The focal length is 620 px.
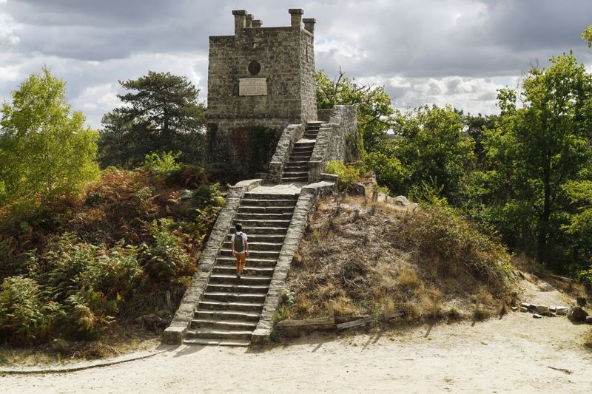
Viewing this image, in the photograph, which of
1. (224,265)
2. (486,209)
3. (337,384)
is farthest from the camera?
(486,209)

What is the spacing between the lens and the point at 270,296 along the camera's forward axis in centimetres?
1489

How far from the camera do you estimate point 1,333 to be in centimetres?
1420

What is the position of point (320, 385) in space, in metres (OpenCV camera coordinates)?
(0.46, 3.47, 11.32)

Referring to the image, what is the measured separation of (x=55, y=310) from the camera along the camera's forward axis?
14.5 meters

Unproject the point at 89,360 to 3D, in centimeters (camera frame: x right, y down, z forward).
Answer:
(-441, 350, 1316)

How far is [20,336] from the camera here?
13.9 m

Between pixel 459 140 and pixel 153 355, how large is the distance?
25.0m

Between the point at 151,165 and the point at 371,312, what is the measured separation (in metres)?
10.9

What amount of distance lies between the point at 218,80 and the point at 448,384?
16.5 metres

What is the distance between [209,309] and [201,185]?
6552mm

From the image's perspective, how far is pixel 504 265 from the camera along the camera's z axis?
17641mm

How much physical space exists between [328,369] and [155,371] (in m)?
3.49

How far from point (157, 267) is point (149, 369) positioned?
378 cm

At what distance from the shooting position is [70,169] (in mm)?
18969

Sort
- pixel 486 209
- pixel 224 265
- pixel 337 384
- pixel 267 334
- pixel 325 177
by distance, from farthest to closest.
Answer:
1. pixel 486 209
2. pixel 325 177
3. pixel 224 265
4. pixel 267 334
5. pixel 337 384

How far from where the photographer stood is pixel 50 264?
54.0 feet

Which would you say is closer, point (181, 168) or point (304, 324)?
point (304, 324)

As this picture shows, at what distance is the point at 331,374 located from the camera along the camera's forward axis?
11867mm

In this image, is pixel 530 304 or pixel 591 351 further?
pixel 530 304

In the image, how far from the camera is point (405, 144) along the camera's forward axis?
1377 inches

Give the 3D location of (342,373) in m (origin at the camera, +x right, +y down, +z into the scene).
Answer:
(0.91, 3.42, 11.88)

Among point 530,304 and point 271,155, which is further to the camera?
point 271,155
